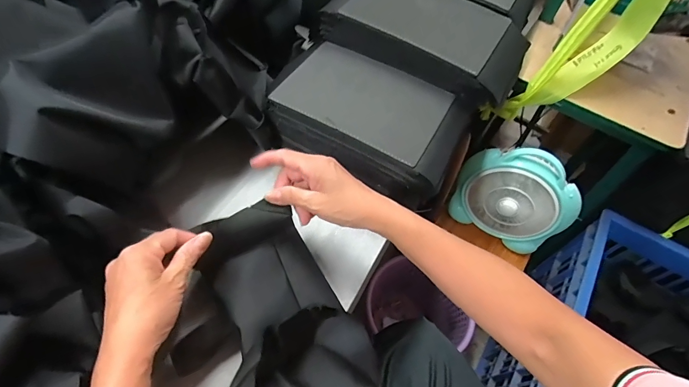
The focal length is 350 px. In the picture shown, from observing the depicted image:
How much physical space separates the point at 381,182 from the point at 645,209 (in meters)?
0.758

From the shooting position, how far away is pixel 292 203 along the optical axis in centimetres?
39.1

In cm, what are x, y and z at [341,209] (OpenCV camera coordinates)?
(-0.4, 1.7, 37.4)

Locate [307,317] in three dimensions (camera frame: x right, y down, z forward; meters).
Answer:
(-0.037, 0.126, 0.360)

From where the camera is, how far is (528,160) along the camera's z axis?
69.7 cm

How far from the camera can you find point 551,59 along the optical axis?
631 mm

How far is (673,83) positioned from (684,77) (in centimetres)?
4.1

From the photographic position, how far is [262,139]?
20.68 inches

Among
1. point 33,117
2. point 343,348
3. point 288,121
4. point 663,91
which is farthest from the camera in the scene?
point 663,91

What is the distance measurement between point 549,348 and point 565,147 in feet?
4.544

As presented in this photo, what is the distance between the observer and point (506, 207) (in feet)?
2.455

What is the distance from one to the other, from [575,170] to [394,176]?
1.146m

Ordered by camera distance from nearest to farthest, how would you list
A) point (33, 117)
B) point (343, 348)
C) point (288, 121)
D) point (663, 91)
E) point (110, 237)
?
point (33, 117)
point (110, 237)
point (343, 348)
point (288, 121)
point (663, 91)

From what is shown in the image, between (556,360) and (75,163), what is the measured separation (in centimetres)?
47.3

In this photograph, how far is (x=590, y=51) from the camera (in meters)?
0.646

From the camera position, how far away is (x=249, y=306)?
38.6 centimetres

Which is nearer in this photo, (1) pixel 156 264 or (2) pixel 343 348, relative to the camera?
(1) pixel 156 264

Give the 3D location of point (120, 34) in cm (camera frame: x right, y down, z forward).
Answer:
(-21.4, -15.1, 33.7)

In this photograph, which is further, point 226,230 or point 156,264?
point 226,230

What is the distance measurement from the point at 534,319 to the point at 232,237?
0.341m

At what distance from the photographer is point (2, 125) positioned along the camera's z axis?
0.956 feet

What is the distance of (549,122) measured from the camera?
1428 mm
